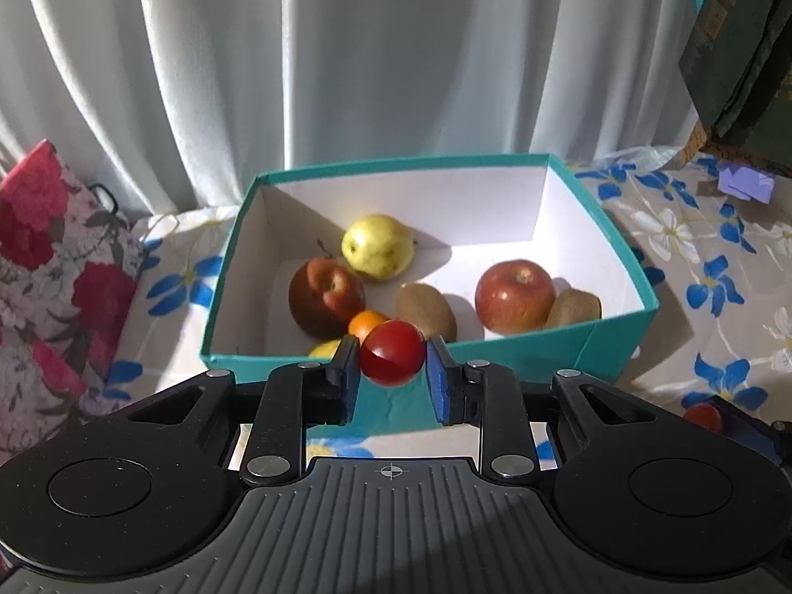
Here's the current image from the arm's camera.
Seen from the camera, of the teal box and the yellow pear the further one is the yellow pear.
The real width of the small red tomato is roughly two centimetres.
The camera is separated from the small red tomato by thirteen centimetres.
